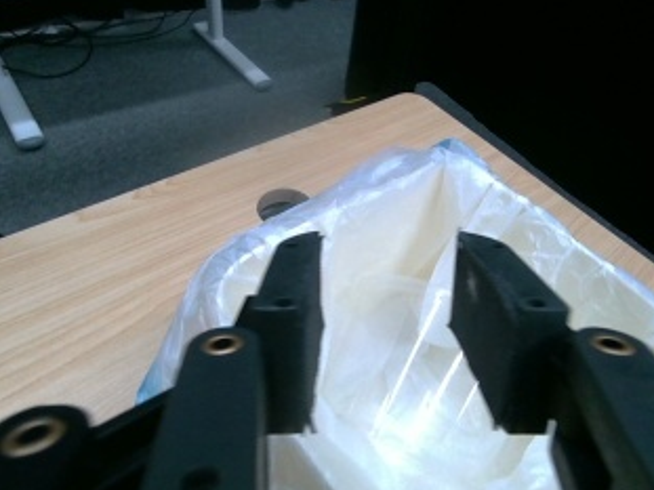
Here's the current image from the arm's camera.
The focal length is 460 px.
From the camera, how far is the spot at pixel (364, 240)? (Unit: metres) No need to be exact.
0.23 m.

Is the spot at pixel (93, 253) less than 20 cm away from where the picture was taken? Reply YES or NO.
NO.

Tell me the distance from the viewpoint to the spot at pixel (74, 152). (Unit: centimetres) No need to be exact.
131 cm.

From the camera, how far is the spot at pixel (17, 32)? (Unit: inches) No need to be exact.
64 in.

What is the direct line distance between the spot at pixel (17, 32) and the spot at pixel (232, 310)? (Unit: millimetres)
1957 mm.

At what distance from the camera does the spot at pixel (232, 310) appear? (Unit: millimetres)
168 mm.

